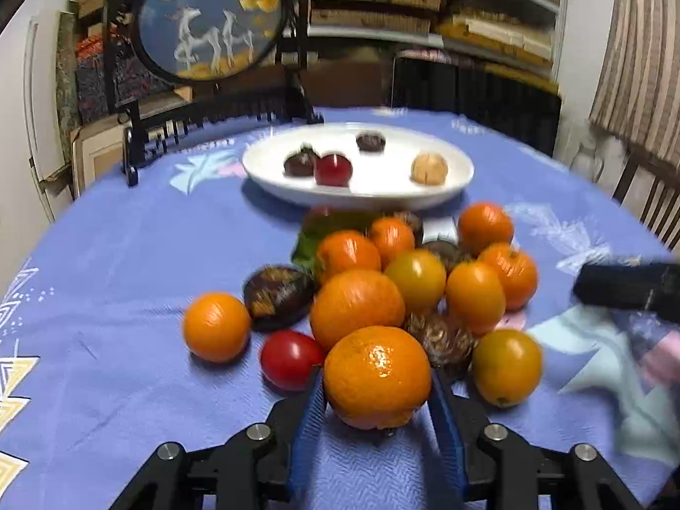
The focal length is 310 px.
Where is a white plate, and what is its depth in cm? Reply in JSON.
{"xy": [381, 182], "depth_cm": 32.0}
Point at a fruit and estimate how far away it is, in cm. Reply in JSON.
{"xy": [379, 370], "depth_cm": 10.1}
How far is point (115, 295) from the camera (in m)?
0.171
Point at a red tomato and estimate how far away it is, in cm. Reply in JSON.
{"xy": [290, 354], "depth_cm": 12.9}
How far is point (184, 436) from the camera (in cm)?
11.2
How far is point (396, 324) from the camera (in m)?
0.141
